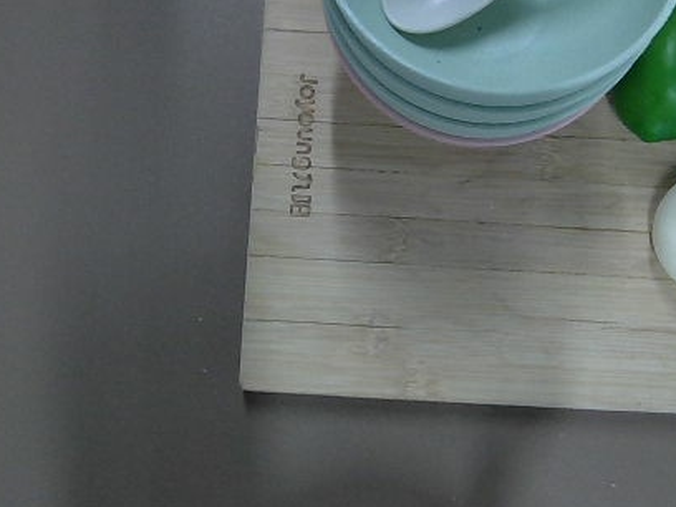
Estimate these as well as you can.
Find the real distance, not the image one, between the spot at pixel (277, 378) and the spot at pixel (100, 191). Use mm. No need to be exact. Answer: 130
how far away is the spot at pixel (28, 194) from the camera in this shot
Use mm. No need to be exact. Answer: 391
Is the spot at pixel (179, 105) at less than 900 millimeters from the camera? True or false? Answer: True
